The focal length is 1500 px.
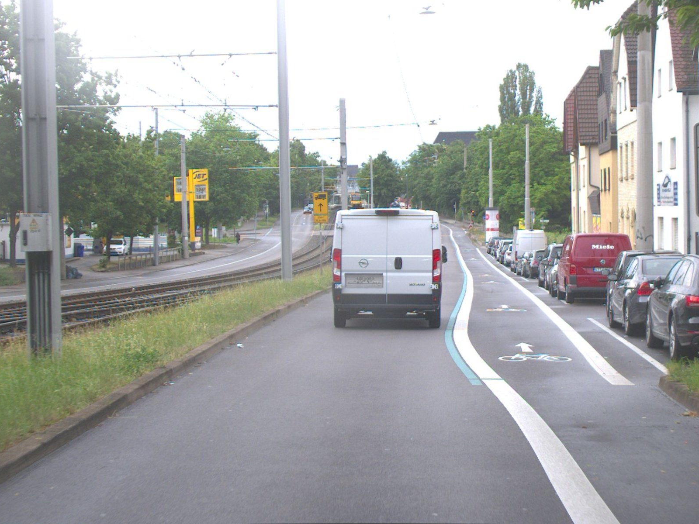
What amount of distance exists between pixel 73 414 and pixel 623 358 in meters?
10.7

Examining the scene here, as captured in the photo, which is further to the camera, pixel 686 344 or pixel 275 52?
pixel 275 52

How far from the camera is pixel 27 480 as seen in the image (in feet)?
30.9

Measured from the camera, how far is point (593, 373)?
18707 millimetres

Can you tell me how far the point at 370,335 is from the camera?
2617 cm

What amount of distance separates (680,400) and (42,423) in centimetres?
713

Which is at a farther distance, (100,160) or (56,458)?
(100,160)

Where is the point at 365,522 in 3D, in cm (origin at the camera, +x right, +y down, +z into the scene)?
(9, 145, 841)

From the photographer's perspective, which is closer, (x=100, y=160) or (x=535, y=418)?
(x=535, y=418)

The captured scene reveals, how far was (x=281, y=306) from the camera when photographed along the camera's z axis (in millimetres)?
33870

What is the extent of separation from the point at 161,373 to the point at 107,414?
3.71 meters

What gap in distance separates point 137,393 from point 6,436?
3.71m

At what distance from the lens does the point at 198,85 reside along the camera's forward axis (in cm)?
4590

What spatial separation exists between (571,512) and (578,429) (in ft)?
14.0

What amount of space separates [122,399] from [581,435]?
4.01 metres

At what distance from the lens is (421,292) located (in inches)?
1056

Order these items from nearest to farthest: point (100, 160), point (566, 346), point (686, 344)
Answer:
point (686, 344), point (566, 346), point (100, 160)

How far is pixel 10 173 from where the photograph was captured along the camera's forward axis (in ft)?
257

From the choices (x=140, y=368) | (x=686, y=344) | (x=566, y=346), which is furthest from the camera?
(x=566, y=346)

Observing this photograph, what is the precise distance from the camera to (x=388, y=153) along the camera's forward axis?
60.4m

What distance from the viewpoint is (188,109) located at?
45883 millimetres

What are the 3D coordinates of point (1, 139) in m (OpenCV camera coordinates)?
(-18.13, -6.33, 78.03)

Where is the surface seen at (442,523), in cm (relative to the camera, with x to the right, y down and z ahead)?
(52, 144, 831)
